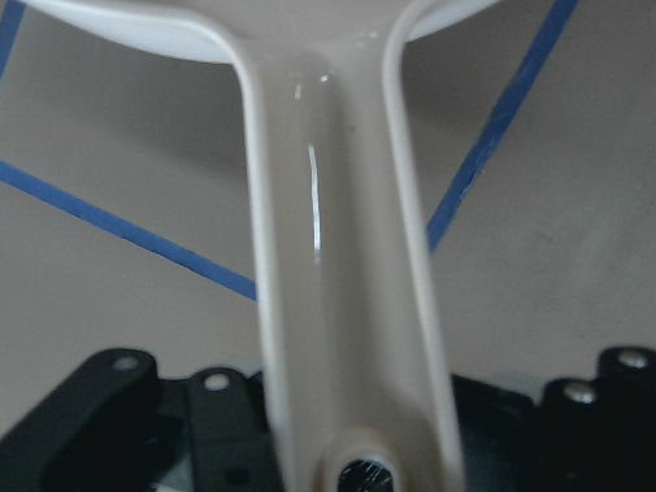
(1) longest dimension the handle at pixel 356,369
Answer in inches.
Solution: 3.8 inches
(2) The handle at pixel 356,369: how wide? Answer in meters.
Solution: 0.034 meters
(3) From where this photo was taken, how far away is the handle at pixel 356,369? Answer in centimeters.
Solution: 12.6 centimeters
